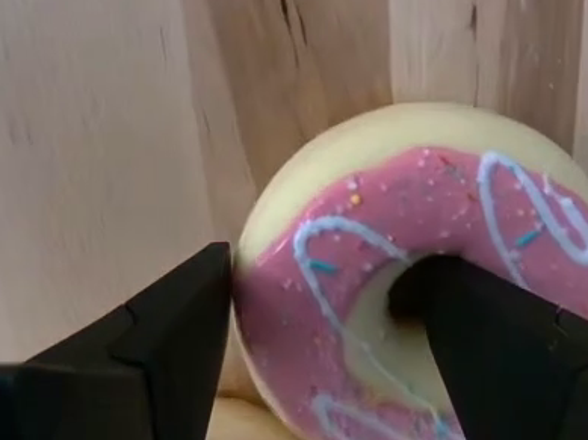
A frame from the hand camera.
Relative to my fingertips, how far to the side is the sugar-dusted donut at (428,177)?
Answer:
Right 1.6 cm.
